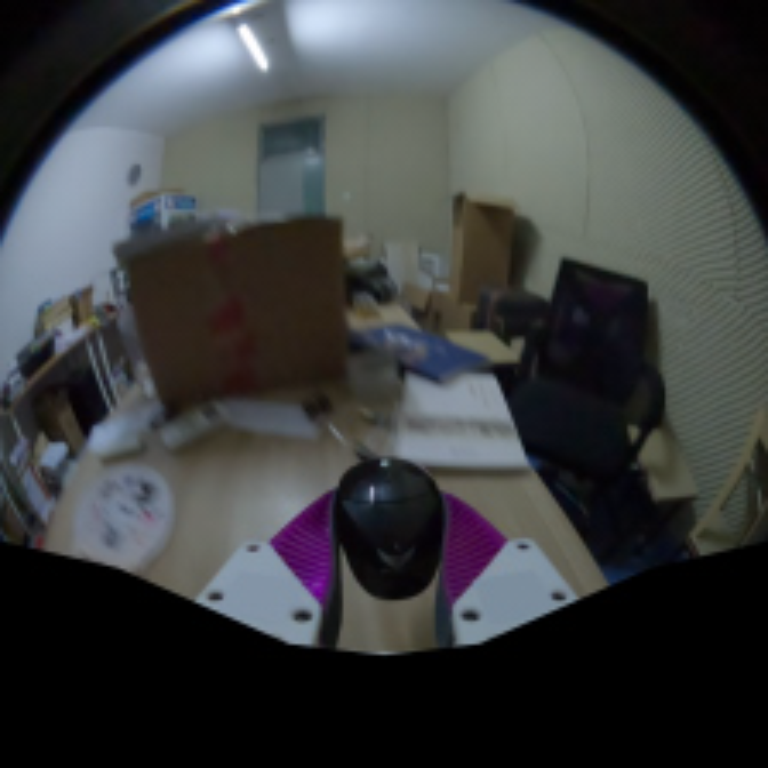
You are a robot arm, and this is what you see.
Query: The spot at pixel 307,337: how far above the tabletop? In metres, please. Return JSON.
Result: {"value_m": 0.096}
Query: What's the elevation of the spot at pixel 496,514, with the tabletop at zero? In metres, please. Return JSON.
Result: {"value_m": 0.000}
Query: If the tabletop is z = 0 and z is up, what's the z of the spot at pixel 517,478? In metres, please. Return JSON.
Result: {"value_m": 0.000}
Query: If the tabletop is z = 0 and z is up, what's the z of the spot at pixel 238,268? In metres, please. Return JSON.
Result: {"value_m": 0.241}
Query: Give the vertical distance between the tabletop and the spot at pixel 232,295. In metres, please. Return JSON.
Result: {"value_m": 0.196}
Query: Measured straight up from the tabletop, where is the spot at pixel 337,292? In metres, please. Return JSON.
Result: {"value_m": 0.172}
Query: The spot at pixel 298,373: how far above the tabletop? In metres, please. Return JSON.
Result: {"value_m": 0.024}
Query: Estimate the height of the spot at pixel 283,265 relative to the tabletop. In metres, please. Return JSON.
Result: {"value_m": 0.233}
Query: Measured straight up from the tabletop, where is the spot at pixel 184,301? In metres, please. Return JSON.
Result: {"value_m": 0.204}
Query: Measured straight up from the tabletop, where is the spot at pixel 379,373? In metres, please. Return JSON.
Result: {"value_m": 0.045}
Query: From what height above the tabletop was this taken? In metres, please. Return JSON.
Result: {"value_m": 0.286}
